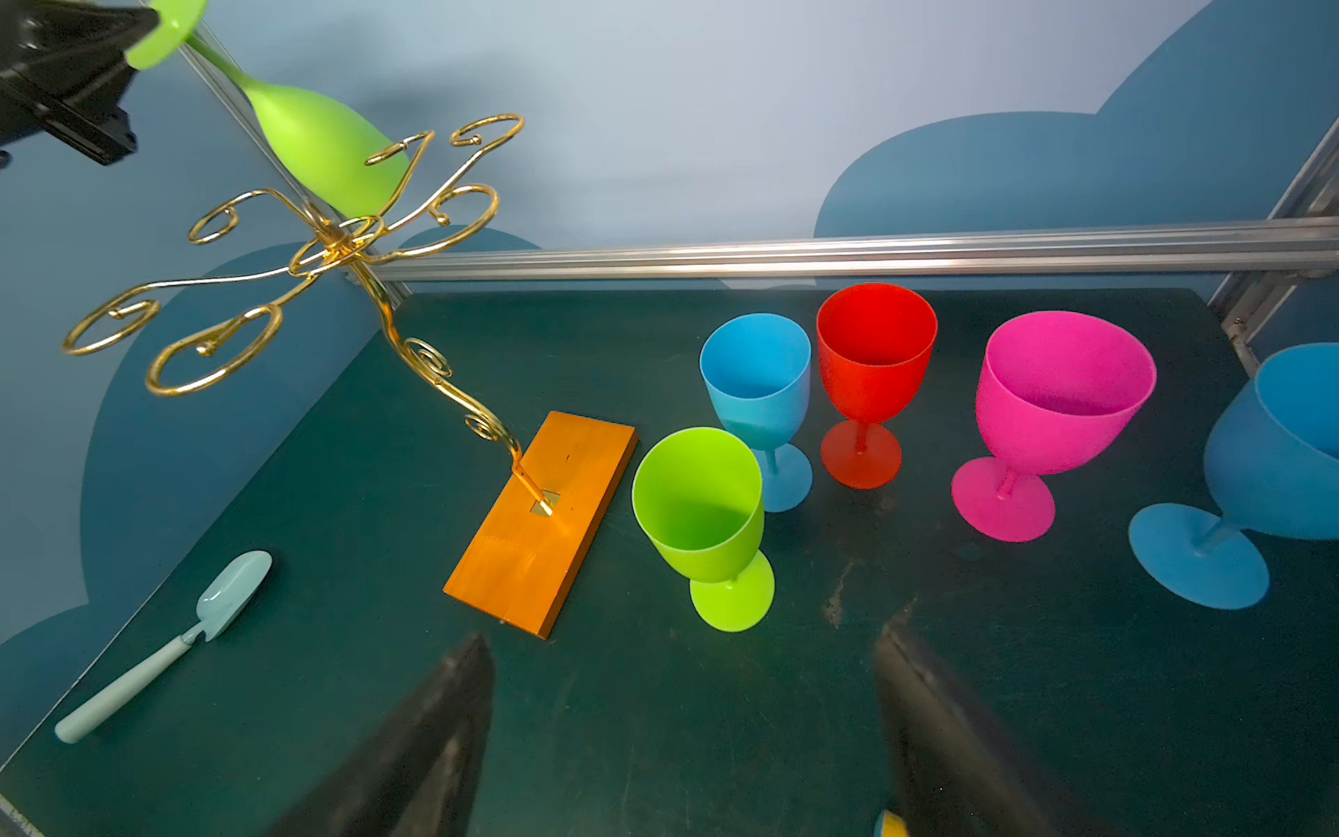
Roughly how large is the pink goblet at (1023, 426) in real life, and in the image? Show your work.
Real size ≈ 17.8 cm
Edges: (959, 511), (1104, 321)
Apparent size = √((1104 - 959)² + (511 - 321)²) = 239 px
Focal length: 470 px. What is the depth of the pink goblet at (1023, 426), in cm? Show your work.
Depth = focal length × real size / apparent size = 470 × 17.8 / 239 = 35.0 cm
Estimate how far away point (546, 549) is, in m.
0.46
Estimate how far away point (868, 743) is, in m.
0.33
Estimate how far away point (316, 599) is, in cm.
51.2
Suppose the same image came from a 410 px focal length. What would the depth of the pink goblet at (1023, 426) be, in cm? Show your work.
Depth = focal length × real size / apparent size = 410 × 17.8 / 239 = 30.5 cm
